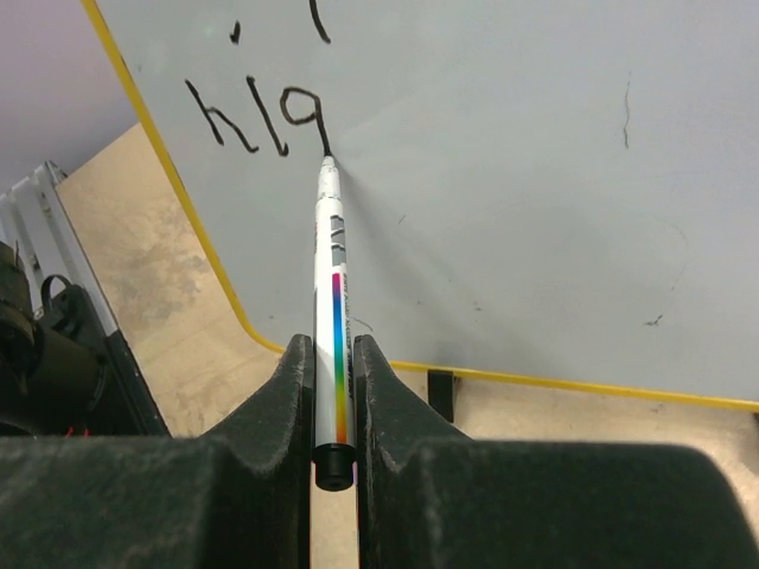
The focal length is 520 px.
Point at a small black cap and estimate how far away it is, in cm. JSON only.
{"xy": [333, 456], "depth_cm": 11.3}
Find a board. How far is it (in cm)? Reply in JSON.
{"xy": [581, 145], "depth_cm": 17.5}
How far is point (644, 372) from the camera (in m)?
0.230
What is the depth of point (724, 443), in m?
0.235
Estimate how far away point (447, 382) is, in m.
0.268
